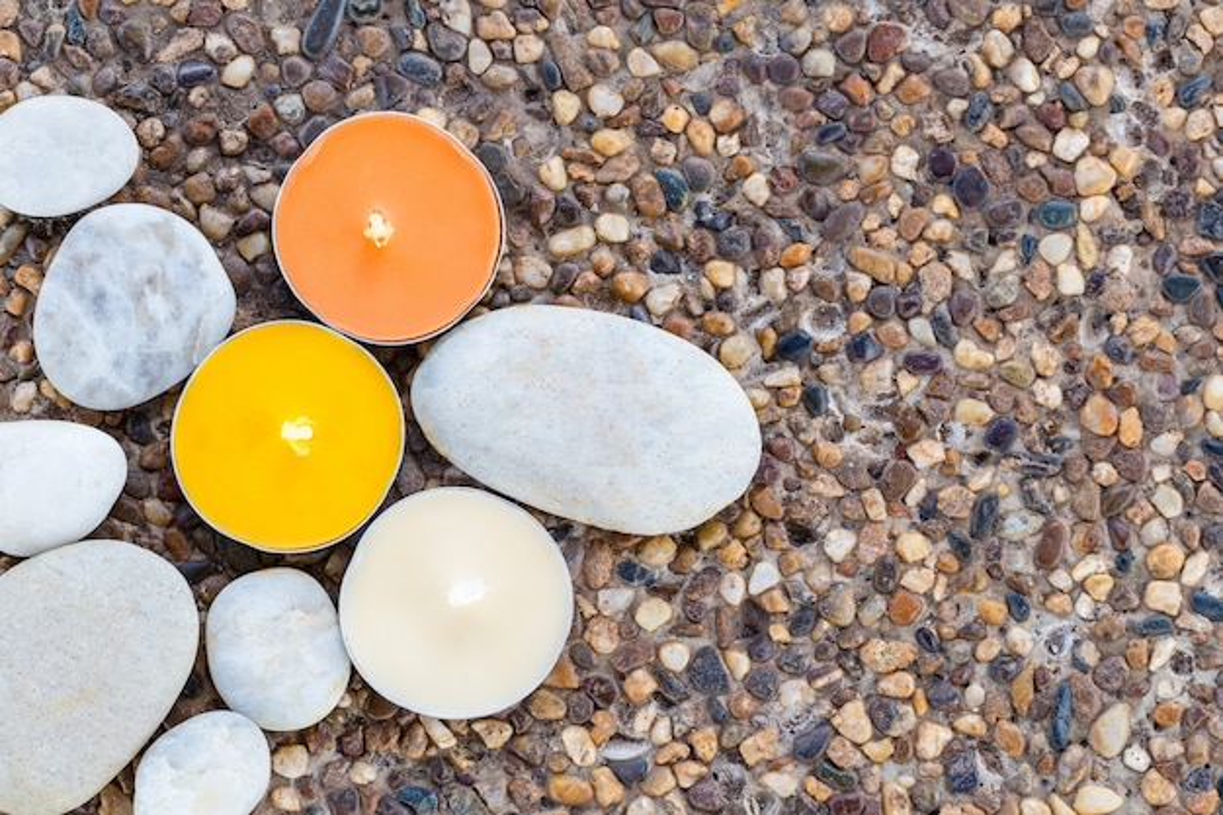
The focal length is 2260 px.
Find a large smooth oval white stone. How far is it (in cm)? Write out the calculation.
Location: (589, 419)
Endpoints: (417, 372), (757, 462)
Span in the image = √((757 − 417)² + (462 − 372)²) = 352 px
Actual span ≈ 5.9 cm
Distance = focal length × actual span / span in the image = 2260 × 5.9 / 352 = 37.9 cm
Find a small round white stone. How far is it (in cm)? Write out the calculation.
Location: (129, 307)
Endpoints: (63, 393), (190, 225)
Span in the image = √((190 − 63)² + (393 − 225)²) = 211 px
Actual span ≈ 3.5 cm
Distance = focal length × actual span / span in the image = 2260 × 3.5 / 211 = 37.5 cm
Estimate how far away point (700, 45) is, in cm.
39.1
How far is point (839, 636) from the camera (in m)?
0.386
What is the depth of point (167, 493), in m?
0.380
